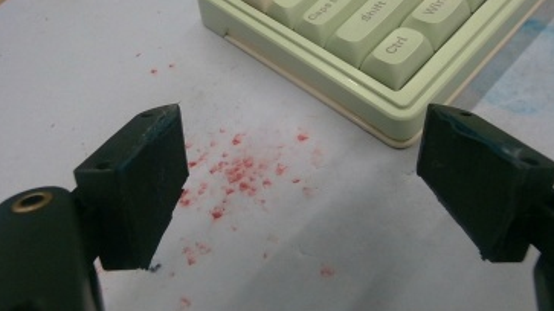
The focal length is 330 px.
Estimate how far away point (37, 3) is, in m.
0.289
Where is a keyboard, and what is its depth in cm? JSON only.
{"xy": [380, 34], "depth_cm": 13.0}
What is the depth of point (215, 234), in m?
0.139
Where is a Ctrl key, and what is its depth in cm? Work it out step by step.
Pixel: (403, 52)
Endpoints: (377, 79), (420, 33)
Span in pixels = √((420 - 377)² + (79 - 33)²) = 63 px
True span ≈ 2.3 cm
Distance = focal length · true span / span in pixels = 330 · 2.3 / 63 = 12.0 cm
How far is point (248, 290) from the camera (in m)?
0.124
